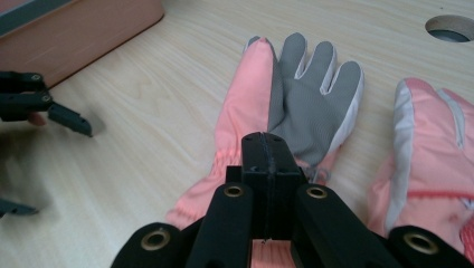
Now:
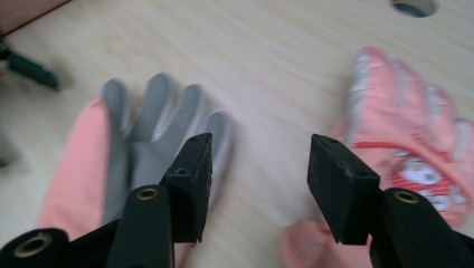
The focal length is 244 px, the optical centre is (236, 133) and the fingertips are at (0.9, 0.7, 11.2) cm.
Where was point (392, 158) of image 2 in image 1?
[463, 211]
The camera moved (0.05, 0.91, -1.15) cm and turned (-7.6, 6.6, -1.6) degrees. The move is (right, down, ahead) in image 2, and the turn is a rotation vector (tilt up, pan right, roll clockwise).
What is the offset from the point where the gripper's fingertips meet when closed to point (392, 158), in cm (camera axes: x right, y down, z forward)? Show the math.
Same point in image 1: (463, 211)
Lens distortion: small
With the camera's turn undone = (463, 211) rotated by (7.6, -6.6, 1.6) degrees = (408, 176)
Disparity in y = 176 - 158 = 18 px
Pixels from centre = 176 - 133 = 43 px
Depth = (focal length * move down - pixels from centre * move ahead) / disparity = (244 * 0.91 - 43 * (-1.15)) / 18 = (222.04 - (-49.45)) / 18 = 271.49 / 18 = 15.1 cm
Right of the camera ≈ 9.8 cm
Down from the camera ≈ 1.5 cm
From the fingertips = (right, down, depth) - fingertips = (9.8, 1.5, 15.1) - (0.9, 0.7, 11.2) = (8.9, 0.8, 3.9) cm
Between the fingers? no
